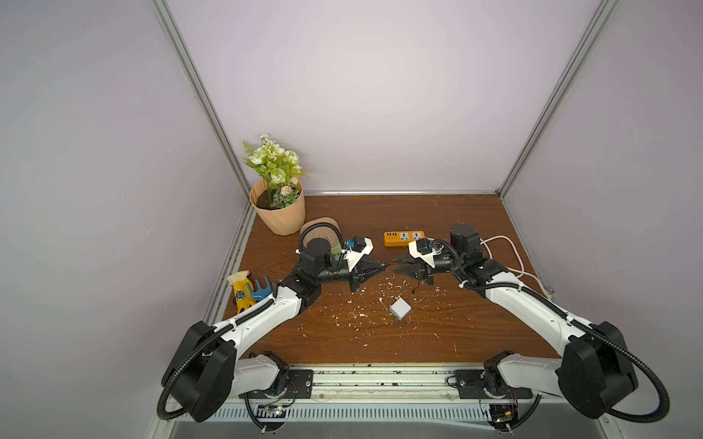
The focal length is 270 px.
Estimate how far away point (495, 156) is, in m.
1.100
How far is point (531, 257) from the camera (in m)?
1.068
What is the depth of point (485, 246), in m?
1.039
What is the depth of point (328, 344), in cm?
82.1
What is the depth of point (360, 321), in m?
0.864
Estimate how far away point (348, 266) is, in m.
0.679
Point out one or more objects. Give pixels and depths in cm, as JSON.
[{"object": "white USB charger adapter", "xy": [400, 308], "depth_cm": 86.6}, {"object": "peach flower pot", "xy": [289, 220], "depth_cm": 98.8}, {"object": "artificial green white flowers", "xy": [281, 170], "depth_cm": 92.7}]
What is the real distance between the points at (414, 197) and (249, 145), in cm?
73.3
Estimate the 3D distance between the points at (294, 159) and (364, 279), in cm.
51.2
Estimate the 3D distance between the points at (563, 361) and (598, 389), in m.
0.049
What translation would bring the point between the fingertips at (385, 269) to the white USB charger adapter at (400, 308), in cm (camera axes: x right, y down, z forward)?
6.3, 15.8, 14.3
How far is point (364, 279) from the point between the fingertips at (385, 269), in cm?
6.5
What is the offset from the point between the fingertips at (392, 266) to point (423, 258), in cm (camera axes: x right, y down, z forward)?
6.4, -3.3, -7.9
